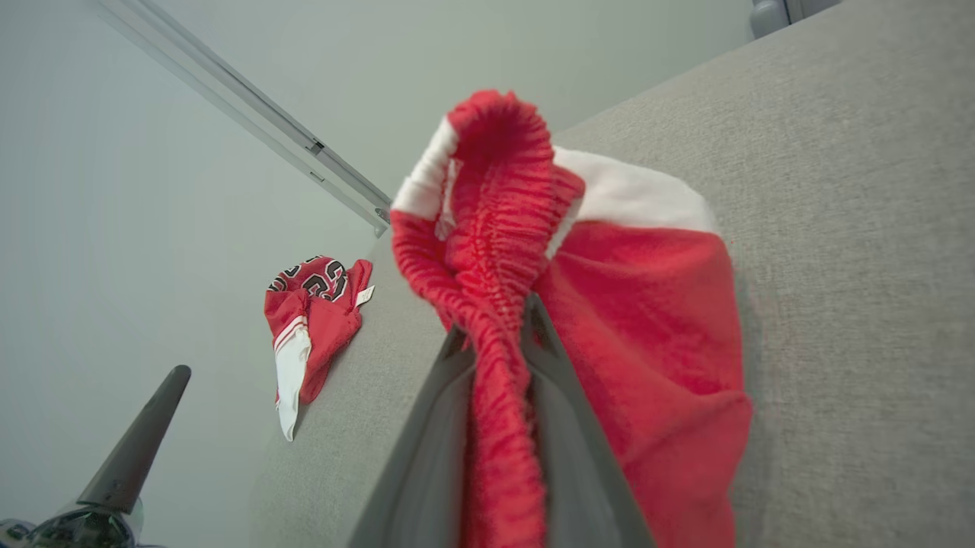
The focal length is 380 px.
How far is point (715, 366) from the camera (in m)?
0.139
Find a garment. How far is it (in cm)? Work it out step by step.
Pixel: (313, 317)
Endpoints: (287, 439), (323, 257)
Apparent size = √((323 − 287)² + (439 − 257)²) = 186 px
True size ≈ 24.9 cm
Depth = focal length × true size / apparent size = 380 × 24.9 / 186 = 50.9 cm
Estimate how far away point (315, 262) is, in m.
0.548
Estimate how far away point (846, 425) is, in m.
0.133
